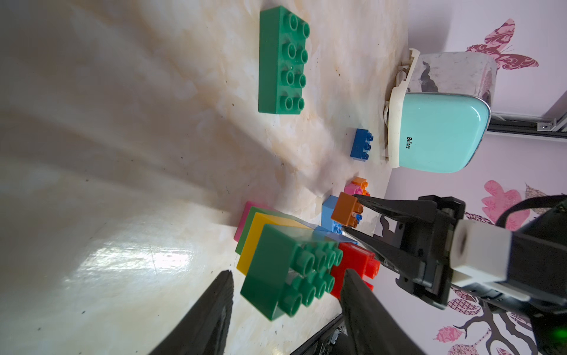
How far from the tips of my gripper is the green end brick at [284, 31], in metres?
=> 0.141 m.
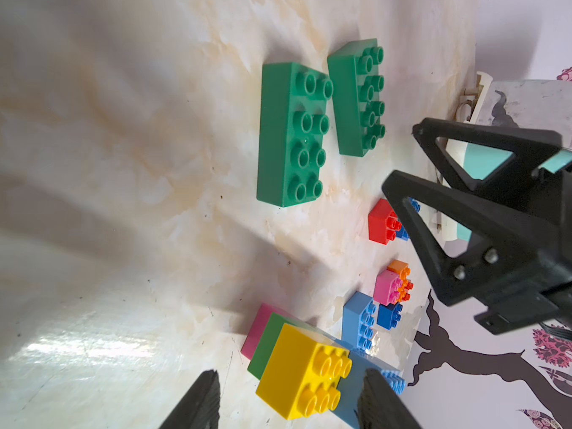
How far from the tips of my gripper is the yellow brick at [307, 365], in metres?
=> 0.027 m.
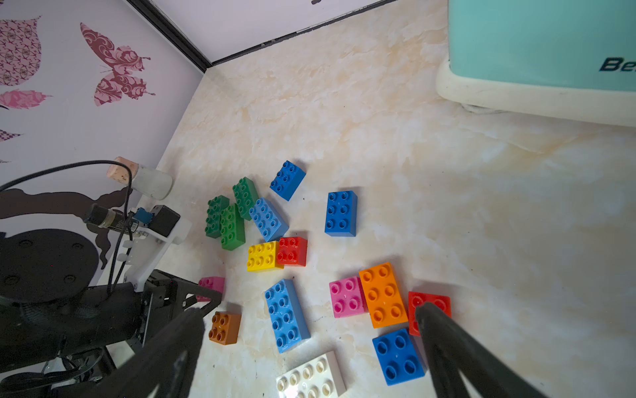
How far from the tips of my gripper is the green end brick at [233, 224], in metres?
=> 0.295 m.
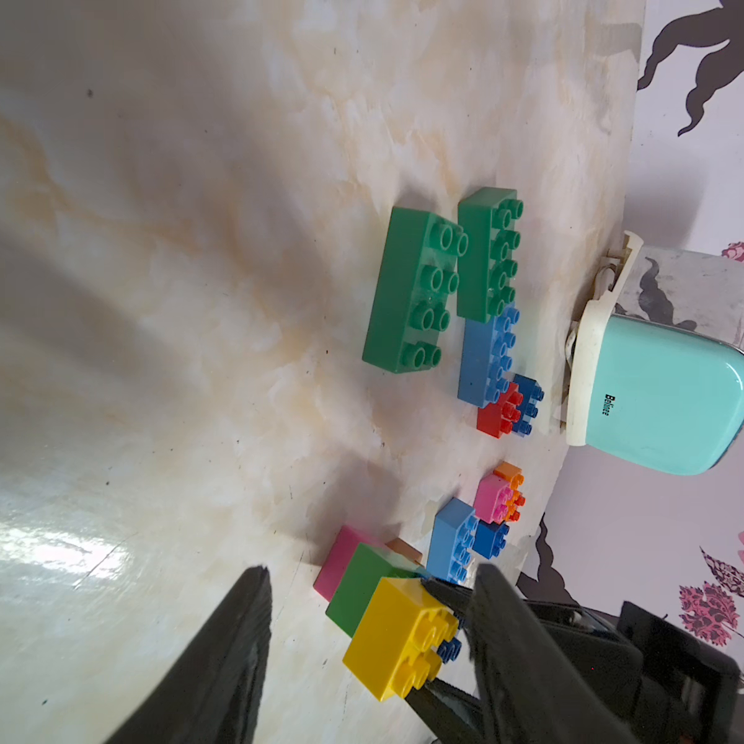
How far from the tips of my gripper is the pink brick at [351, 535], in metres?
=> 0.114 m.
